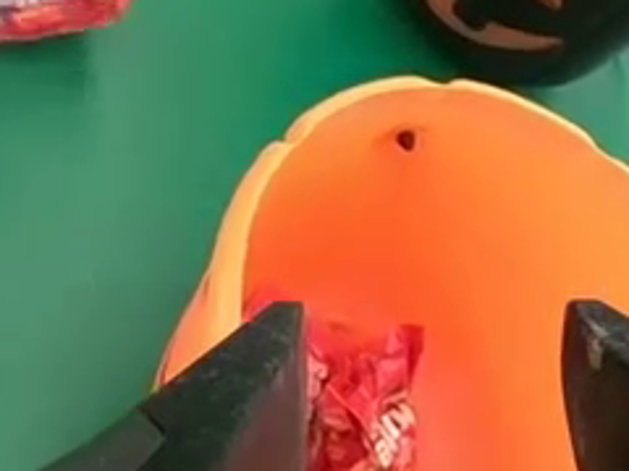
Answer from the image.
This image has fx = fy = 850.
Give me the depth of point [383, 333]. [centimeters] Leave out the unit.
33.6
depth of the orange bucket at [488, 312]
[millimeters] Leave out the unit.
323
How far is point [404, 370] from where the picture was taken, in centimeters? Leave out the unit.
32.8
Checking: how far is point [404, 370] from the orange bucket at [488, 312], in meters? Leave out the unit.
0.039
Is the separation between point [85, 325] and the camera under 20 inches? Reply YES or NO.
YES
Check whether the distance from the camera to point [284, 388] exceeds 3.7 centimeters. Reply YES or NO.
YES
